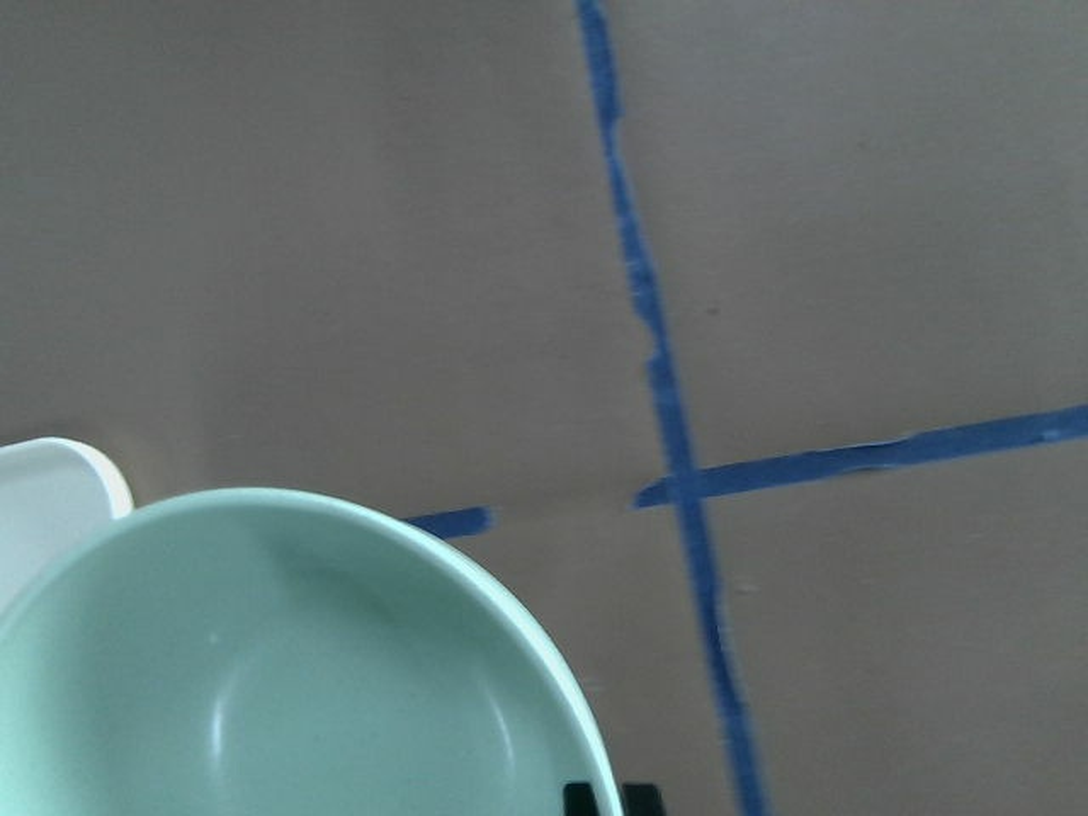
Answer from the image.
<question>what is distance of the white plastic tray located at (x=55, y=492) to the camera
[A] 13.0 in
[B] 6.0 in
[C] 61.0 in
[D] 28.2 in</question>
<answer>[A] 13.0 in</answer>
